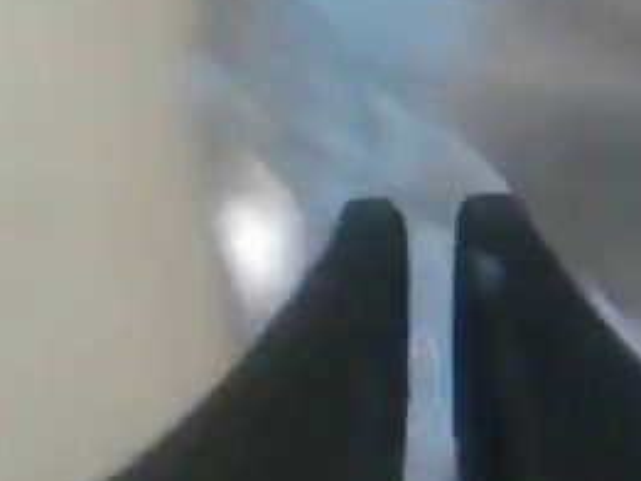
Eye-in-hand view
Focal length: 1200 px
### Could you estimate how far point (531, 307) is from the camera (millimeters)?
98 millimeters.

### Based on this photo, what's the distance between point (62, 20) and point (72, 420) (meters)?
0.071 meters.

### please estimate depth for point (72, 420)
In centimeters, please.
22.7 centimeters.

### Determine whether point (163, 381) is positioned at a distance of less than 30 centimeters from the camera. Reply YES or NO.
YES.

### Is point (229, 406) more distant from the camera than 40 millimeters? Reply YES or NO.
YES.

